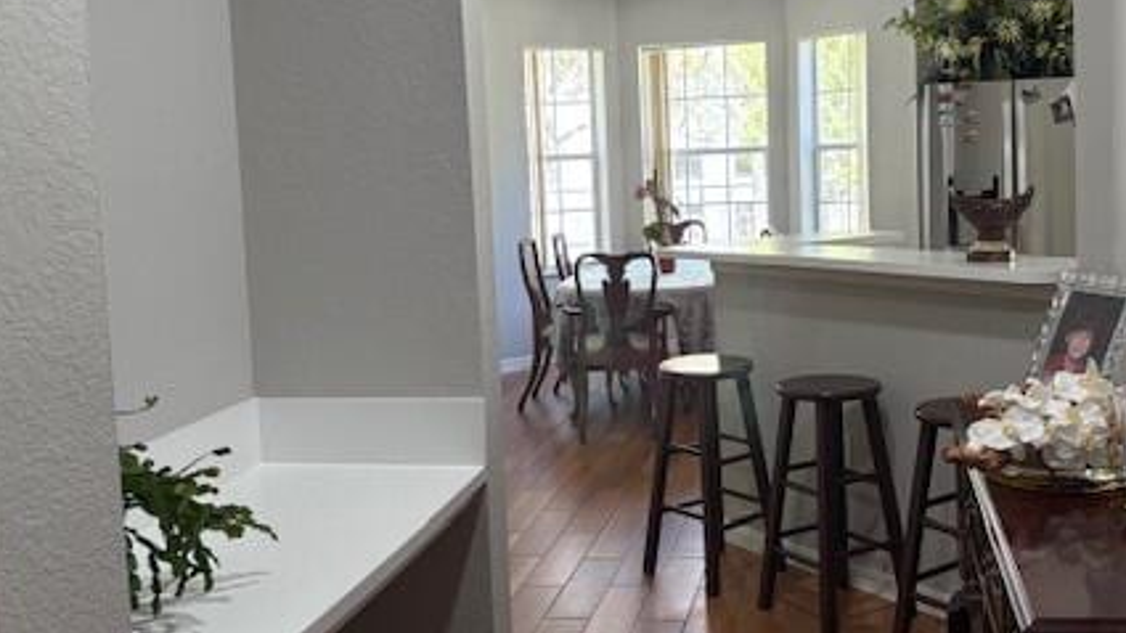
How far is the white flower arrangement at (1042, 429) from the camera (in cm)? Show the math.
Opposite edges: (964, 434), (1120, 433)
Physical size ≈ 25.5 cm
Size in pixels = √((1120 − 964)² + (434 − 433)²) = 156 px
Focal length ≈ 1300 px
Depth = focal length × physical size ÷ size in pixels = 1300 × 25.5 ÷ 156 = 212.5 cm
